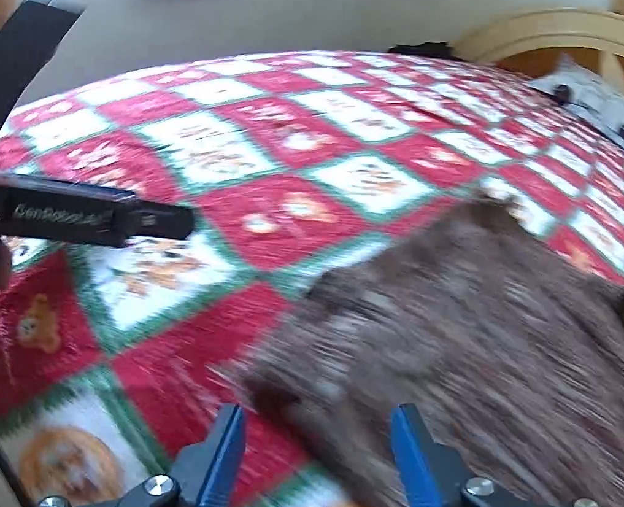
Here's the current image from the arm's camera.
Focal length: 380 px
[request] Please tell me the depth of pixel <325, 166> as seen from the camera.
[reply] 32 centimeters
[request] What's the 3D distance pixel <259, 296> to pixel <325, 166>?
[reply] 16 centimeters
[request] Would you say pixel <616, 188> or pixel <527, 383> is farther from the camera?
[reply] Pixel <616, 188>
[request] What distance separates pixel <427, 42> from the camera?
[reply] 160 centimeters
